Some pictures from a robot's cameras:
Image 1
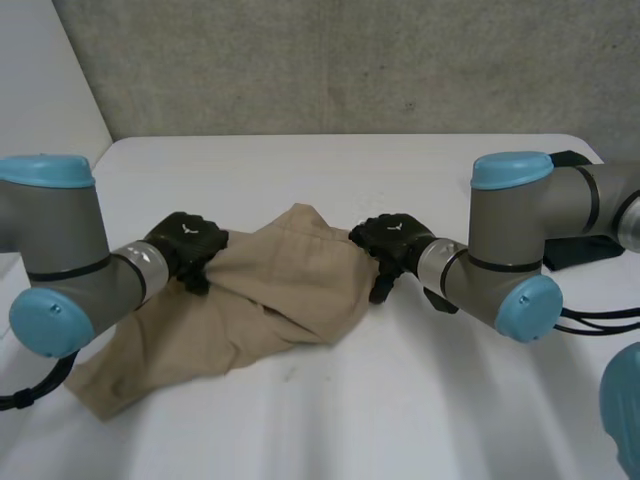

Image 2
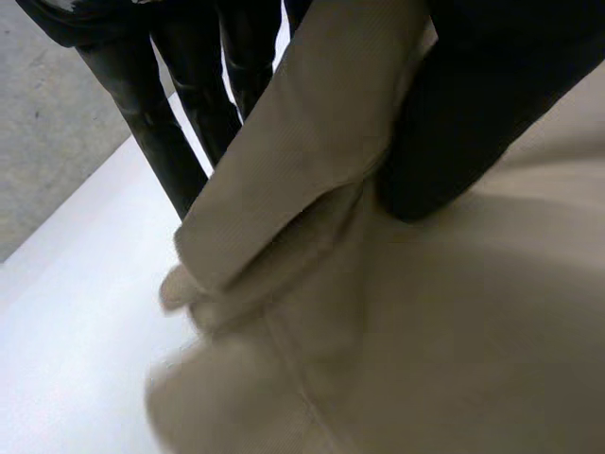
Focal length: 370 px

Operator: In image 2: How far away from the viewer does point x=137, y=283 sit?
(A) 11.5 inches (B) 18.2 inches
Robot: (A) 11.5 inches
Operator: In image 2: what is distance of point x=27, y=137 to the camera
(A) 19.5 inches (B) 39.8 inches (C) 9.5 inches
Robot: (A) 19.5 inches
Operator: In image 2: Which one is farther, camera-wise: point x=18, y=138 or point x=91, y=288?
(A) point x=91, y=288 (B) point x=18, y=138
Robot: (B) point x=18, y=138
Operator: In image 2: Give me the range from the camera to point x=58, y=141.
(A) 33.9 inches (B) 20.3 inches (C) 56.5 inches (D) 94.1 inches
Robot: (B) 20.3 inches
